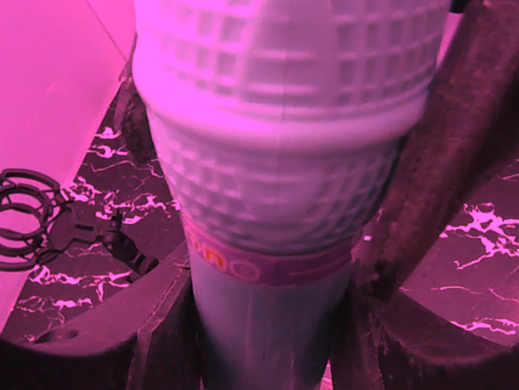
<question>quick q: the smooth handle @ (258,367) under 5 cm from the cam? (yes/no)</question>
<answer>No</answer>
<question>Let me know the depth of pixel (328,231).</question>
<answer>Approximately 7.5 cm</answer>
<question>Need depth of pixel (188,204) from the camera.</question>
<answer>Approximately 7.7 cm</answer>
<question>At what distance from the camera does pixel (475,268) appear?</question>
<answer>Approximately 53.7 cm</answer>
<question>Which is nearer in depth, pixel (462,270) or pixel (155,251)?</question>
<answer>Pixel (462,270)</answer>
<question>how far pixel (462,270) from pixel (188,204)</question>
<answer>Approximately 53.0 cm</answer>
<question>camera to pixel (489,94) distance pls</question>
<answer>Approximately 6.0 cm</answer>
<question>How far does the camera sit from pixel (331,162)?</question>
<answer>Approximately 6.3 cm</answer>
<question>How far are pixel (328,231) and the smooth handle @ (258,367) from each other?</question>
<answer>Approximately 4.2 cm</answer>
